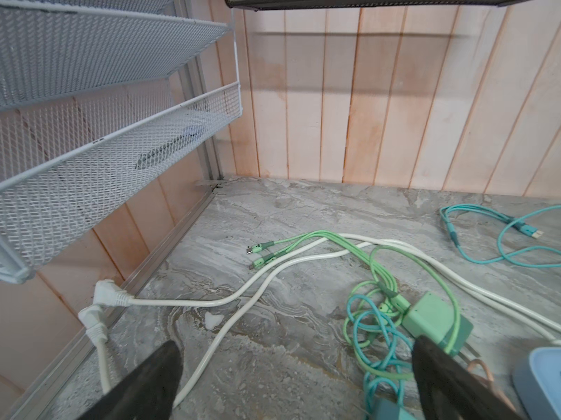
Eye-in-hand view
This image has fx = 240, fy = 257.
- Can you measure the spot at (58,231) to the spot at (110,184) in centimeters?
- 5 centimeters
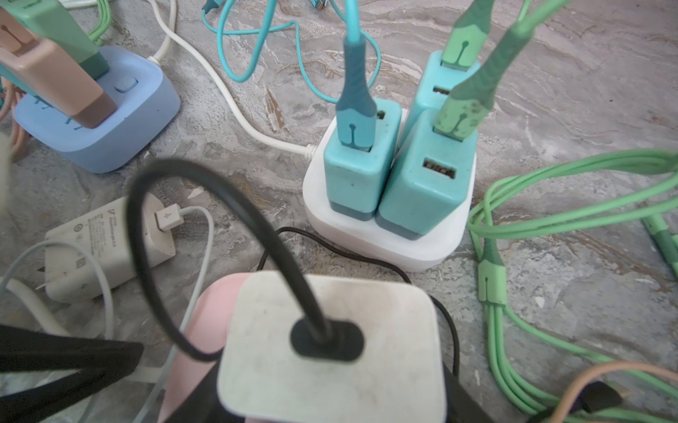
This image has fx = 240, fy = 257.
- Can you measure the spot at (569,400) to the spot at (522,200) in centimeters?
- 11 centimeters
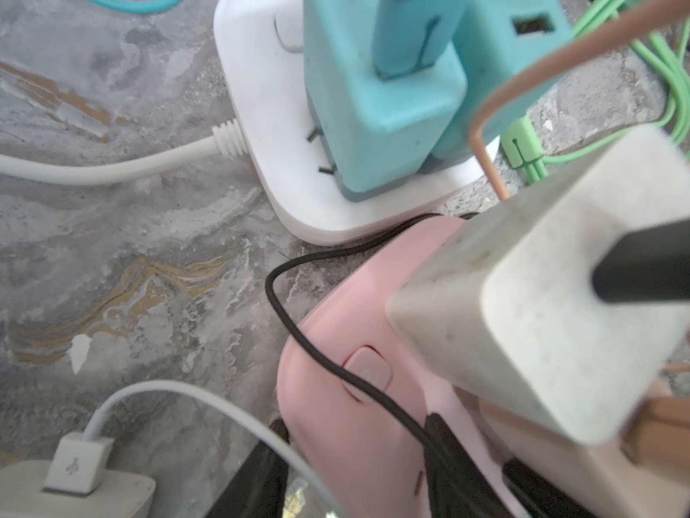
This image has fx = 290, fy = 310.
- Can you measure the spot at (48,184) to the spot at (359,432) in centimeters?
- 15 centimeters
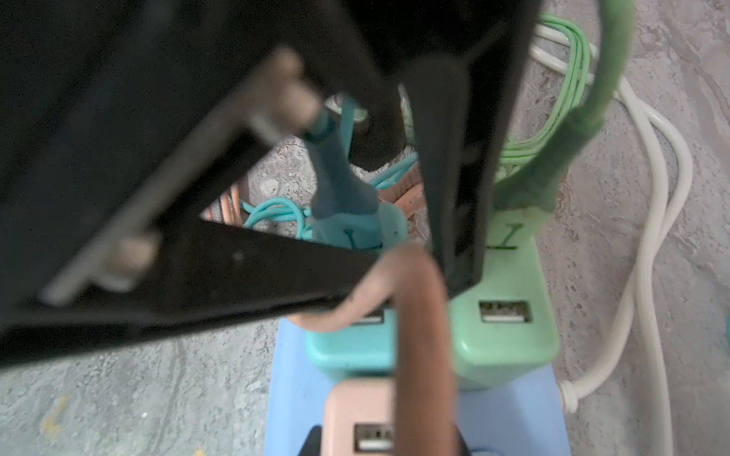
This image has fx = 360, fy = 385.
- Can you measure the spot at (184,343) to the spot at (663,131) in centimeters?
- 28 centimeters
